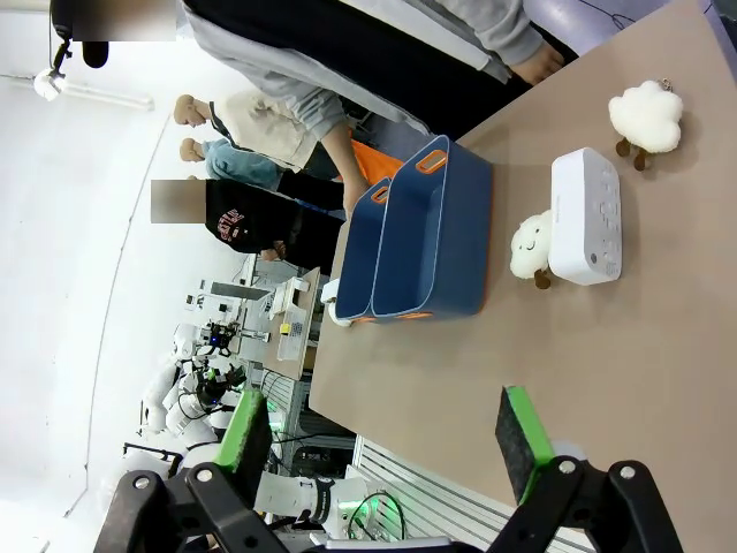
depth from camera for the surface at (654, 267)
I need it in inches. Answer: 13.3in.
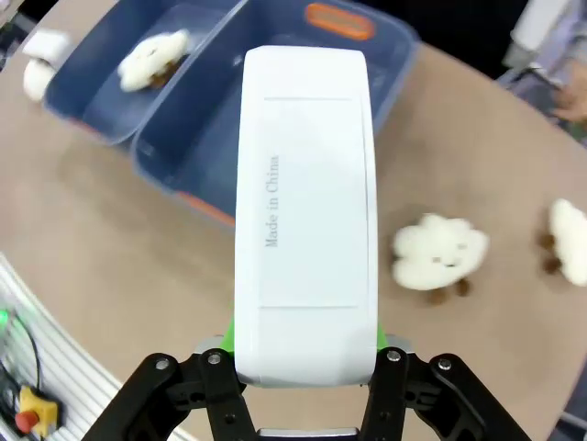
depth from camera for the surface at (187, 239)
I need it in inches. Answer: 14.2in.
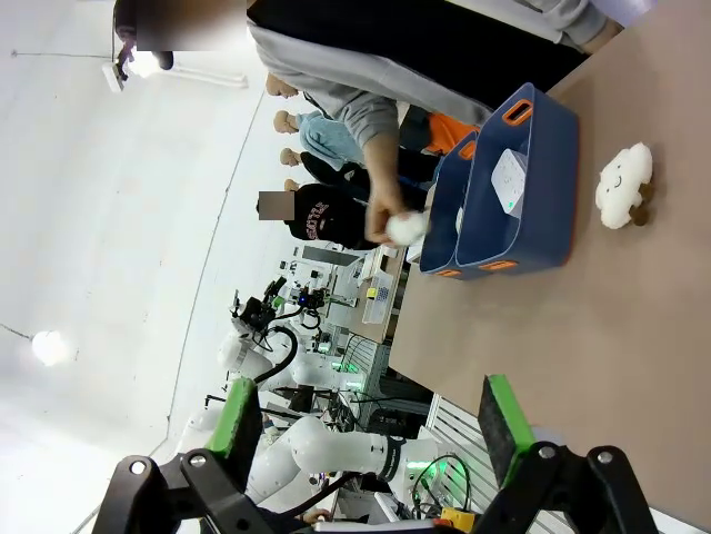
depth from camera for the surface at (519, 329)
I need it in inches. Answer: 22.7in.
